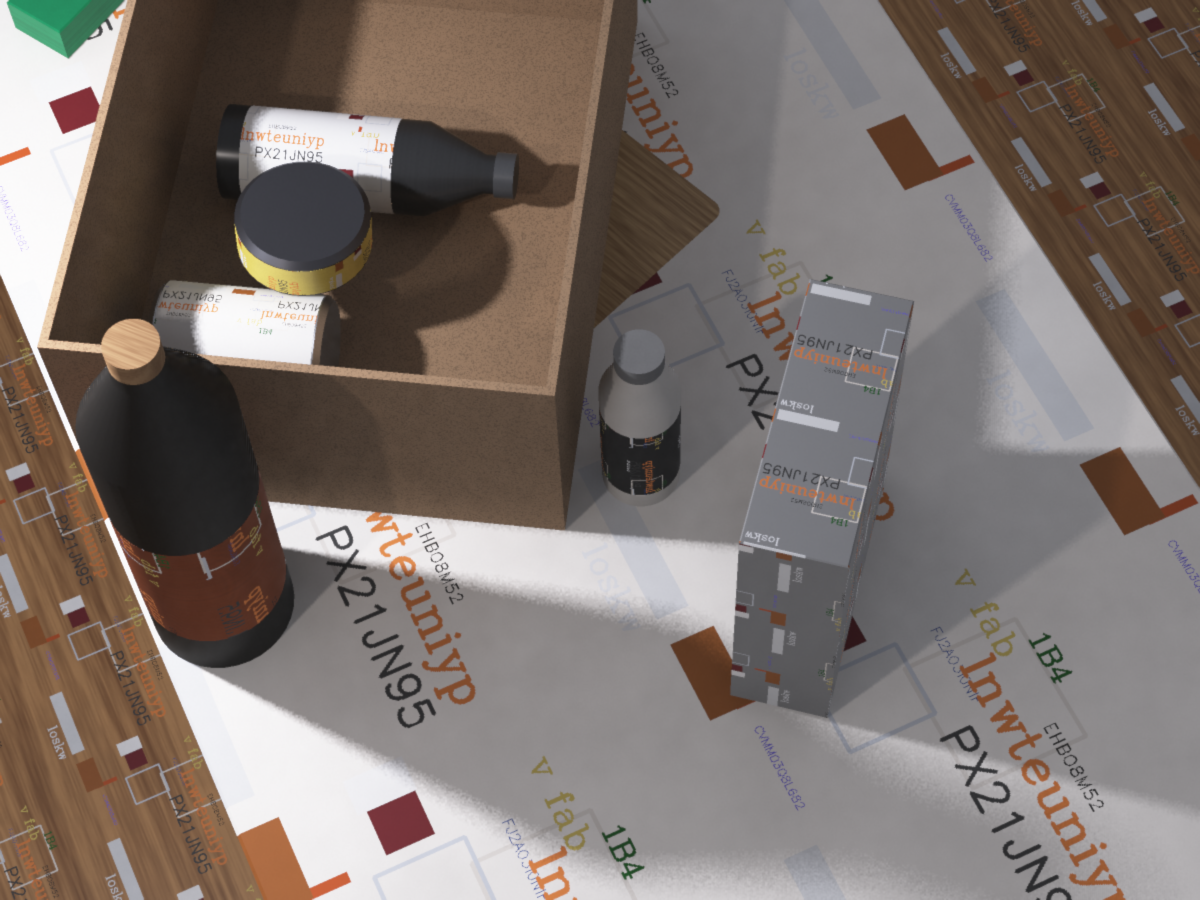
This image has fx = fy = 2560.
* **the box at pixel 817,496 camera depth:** 1.37 metres
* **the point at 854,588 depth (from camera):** 1.50 metres
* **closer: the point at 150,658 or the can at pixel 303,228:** the can at pixel 303,228
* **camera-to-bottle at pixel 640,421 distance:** 1.51 metres
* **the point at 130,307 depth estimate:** 1.64 metres
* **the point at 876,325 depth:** 1.42 metres
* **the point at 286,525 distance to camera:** 1.60 metres
